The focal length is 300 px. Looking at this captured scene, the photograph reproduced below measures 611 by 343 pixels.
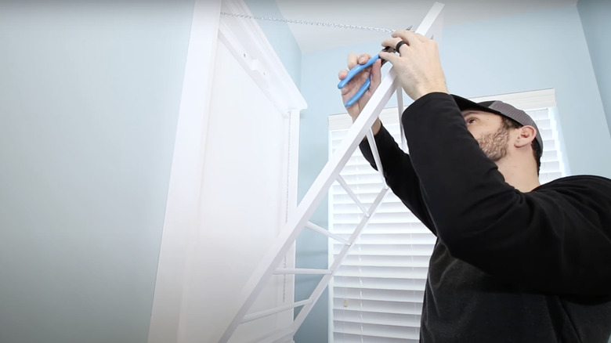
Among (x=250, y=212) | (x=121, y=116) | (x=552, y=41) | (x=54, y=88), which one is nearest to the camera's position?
(x=54, y=88)

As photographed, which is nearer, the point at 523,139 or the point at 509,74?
the point at 523,139

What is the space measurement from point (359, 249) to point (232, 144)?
82cm

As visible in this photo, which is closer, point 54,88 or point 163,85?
point 54,88

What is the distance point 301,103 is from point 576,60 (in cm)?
130

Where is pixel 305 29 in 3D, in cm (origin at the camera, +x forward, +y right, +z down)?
(164, 0, -78)

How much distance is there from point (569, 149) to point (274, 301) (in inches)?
57.5

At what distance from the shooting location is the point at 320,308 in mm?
1475

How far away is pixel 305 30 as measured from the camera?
1657mm

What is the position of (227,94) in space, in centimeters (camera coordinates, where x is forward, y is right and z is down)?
(107, -28, -27)

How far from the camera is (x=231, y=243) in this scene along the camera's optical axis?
105 cm

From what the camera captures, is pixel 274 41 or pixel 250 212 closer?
pixel 250 212

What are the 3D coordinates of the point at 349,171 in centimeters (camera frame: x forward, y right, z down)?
(161, 24, 0)

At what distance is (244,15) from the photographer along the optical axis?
1.06 meters

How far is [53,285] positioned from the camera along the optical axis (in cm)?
51

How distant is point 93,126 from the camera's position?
0.59 m

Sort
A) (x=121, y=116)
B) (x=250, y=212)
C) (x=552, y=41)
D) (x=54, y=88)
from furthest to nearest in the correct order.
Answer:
(x=552, y=41) > (x=250, y=212) > (x=121, y=116) > (x=54, y=88)

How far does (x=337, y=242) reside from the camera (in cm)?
153

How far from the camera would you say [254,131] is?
1268 mm

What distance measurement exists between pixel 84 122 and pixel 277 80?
932 mm

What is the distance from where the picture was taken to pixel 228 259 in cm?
102

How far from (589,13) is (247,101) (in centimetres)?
158

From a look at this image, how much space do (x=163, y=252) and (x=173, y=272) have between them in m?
0.05
